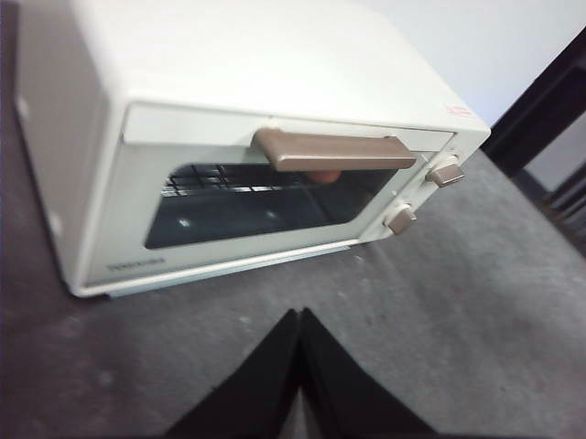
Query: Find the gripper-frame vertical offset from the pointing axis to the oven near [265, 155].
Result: up by 2.1 cm
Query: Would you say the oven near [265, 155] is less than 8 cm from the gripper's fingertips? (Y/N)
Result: N
